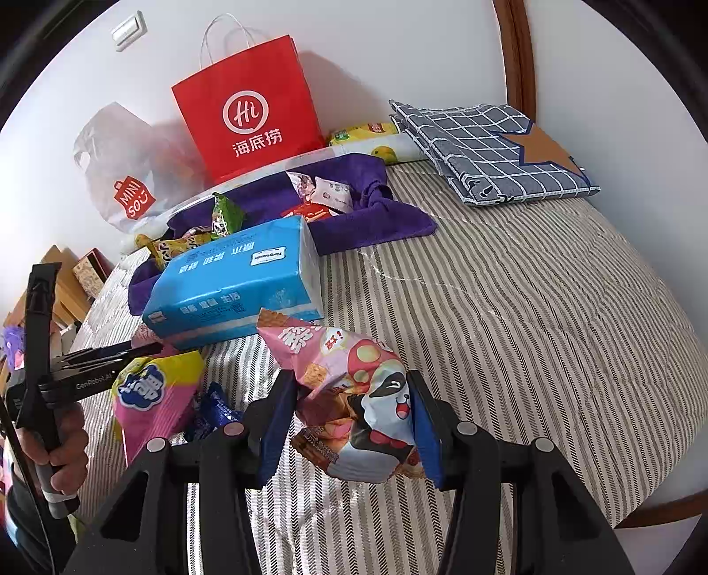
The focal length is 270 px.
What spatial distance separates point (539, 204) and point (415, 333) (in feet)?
0.86

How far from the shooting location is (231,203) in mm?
329

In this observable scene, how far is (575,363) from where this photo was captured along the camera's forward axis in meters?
0.14

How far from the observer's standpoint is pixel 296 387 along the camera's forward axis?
0.354ft

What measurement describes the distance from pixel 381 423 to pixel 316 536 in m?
0.10

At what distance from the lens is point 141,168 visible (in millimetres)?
350

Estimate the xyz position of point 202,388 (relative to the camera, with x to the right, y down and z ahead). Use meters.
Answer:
(-0.121, 0.067, 0.196)

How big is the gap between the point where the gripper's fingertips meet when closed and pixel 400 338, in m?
0.07

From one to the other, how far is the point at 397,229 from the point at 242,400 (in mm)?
211

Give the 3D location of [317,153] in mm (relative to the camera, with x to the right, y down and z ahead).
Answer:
(-52, -252, 395)

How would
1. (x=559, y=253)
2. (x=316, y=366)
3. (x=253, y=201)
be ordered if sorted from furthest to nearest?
(x=253, y=201), (x=559, y=253), (x=316, y=366)

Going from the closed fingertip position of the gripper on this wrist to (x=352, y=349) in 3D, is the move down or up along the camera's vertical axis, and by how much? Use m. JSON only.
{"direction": "up", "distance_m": 0.019}

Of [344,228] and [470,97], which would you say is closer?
[344,228]

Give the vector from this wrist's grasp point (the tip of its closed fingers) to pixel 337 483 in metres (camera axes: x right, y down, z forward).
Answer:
(-0.008, 0.066, 0.007)

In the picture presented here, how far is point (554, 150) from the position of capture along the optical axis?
11.84 inches

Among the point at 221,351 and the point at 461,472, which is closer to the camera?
the point at 461,472

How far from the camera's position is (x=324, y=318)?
0.727ft

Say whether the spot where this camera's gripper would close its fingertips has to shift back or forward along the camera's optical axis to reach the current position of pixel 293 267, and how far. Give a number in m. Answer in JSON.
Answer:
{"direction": "forward", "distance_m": 0.053}

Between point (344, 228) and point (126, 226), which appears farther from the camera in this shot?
point (126, 226)

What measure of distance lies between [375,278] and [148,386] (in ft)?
0.66

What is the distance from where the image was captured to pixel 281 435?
0.09 meters

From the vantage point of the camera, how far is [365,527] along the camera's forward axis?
0.377 ft

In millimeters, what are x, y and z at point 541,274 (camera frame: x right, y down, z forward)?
(174, -30, 202)

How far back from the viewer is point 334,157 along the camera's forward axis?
15.32 inches

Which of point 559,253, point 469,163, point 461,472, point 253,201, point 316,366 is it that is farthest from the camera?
point 253,201

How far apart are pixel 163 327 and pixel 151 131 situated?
45.8 centimetres

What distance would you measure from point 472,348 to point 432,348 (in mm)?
29
